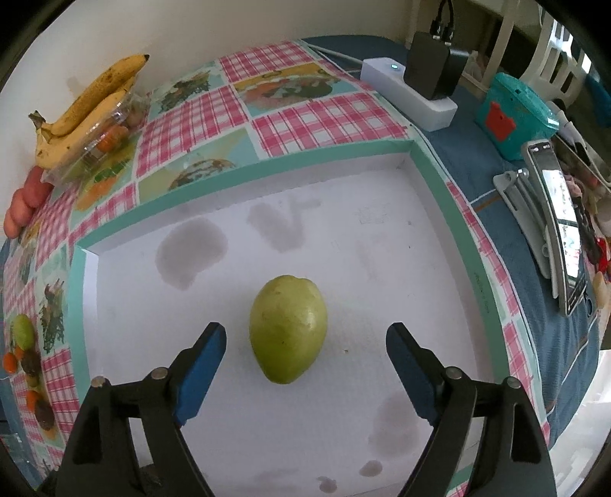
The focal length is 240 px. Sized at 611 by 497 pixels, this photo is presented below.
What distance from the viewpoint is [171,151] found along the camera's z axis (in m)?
0.179

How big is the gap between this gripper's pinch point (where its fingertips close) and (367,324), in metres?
0.036

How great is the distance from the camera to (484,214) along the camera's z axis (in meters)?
0.151

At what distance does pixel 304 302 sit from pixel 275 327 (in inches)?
0.67

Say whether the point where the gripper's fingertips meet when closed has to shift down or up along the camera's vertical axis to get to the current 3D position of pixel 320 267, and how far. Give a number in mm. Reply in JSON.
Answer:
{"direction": "up", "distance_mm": 33}

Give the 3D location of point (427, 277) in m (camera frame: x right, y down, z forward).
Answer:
(0.079, 0.009, 0.136)

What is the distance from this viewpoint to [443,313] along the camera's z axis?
128 millimetres

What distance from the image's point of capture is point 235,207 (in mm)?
158

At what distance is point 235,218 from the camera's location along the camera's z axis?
0.155 metres

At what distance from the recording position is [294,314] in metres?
0.102

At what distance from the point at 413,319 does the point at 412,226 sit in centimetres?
6.2

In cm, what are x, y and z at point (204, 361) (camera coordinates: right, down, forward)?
(-4.0, 3.9, 8.1)

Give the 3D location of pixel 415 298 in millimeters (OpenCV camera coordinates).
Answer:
(69, 22, 132)

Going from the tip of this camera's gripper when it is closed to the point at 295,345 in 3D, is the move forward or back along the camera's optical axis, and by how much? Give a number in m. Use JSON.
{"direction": "back", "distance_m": 0.030}

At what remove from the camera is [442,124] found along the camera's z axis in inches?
7.03

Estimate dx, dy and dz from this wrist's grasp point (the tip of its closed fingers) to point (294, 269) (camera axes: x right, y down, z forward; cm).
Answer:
(-0.7, -3.3, 1.3)

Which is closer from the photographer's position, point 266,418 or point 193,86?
point 266,418

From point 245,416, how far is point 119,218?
16.5 centimetres

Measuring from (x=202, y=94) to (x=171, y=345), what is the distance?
0.288m

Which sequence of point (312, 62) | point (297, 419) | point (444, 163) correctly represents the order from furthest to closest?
point (312, 62)
point (444, 163)
point (297, 419)

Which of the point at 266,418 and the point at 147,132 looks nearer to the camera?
the point at 266,418

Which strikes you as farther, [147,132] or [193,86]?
[193,86]

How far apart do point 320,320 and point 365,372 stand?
0.048 metres

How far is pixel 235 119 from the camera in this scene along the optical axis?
18.3 centimetres

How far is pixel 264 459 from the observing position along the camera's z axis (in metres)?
0.106

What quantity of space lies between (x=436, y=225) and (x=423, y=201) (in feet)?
0.068

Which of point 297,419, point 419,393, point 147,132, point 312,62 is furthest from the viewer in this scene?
point 312,62
